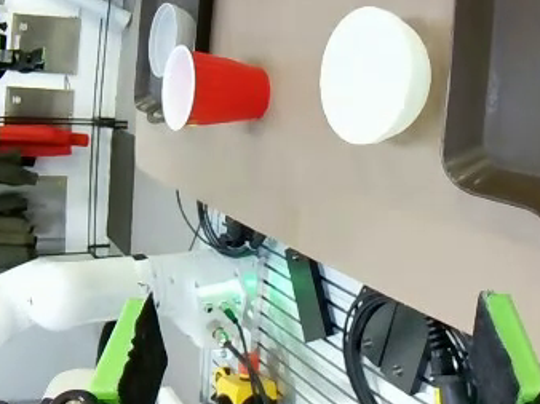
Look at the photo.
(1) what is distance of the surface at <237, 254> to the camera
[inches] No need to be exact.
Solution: about 40 in
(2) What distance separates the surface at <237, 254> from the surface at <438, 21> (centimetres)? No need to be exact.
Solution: about 65 cm
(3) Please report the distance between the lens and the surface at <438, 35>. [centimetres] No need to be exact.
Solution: about 44 cm
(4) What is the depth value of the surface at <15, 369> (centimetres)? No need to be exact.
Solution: about 371 cm
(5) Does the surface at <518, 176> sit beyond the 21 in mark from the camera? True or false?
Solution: false
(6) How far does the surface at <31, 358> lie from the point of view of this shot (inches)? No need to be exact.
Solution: about 148 in
